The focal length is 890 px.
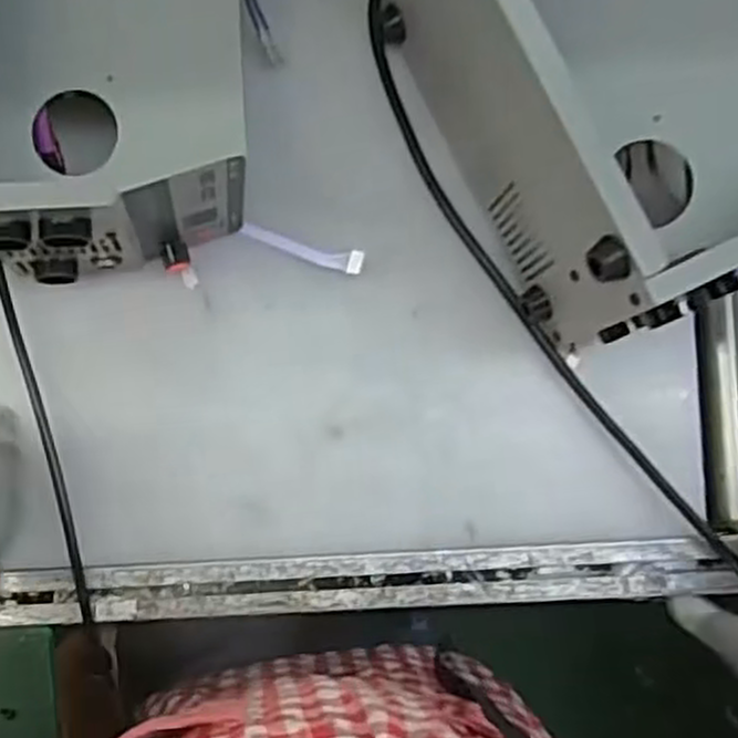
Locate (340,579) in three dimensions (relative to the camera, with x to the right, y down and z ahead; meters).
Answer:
(-0.023, 0.154, 0.637)

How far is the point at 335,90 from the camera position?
2.160ft

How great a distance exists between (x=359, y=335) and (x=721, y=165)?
238 mm

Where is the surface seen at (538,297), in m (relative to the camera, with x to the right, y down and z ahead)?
(0.110, -0.046, 0.655)

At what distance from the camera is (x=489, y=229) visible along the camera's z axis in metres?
0.667

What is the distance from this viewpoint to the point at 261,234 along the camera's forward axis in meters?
0.641

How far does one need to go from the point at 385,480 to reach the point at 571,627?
2.825 ft

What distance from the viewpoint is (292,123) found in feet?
2.144

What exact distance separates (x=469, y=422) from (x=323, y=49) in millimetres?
282

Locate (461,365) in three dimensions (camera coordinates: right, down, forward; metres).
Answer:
(0.060, 0.001, 0.658)

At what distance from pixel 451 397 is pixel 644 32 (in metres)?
0.253

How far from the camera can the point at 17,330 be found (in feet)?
1.944

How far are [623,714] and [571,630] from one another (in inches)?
5.36

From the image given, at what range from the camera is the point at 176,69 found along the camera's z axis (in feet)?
1.867

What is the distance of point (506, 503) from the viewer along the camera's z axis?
0.658 m

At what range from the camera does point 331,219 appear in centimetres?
65.0

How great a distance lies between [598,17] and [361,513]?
1.141ft

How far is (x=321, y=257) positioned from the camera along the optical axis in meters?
0.642
